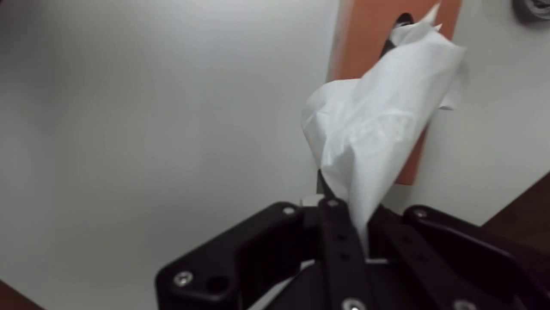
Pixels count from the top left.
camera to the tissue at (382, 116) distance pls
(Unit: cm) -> 12.6 centimetres
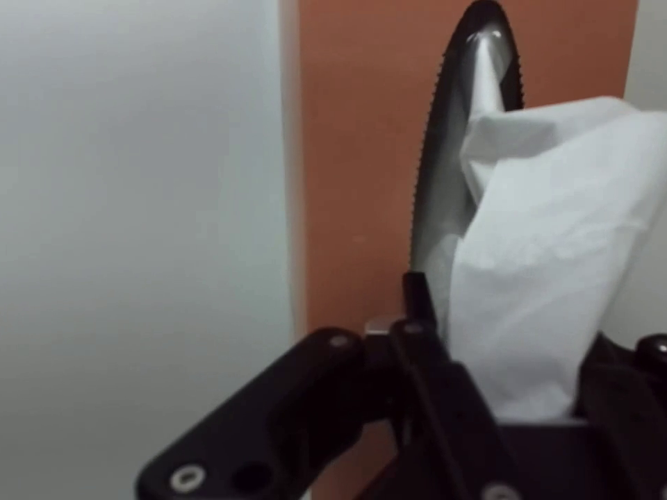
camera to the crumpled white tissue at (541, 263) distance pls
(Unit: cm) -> 11.6 centimetres
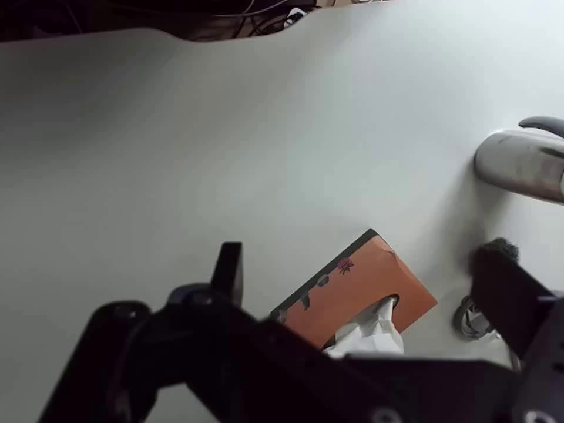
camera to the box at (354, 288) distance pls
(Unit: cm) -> 64.5 centimetres
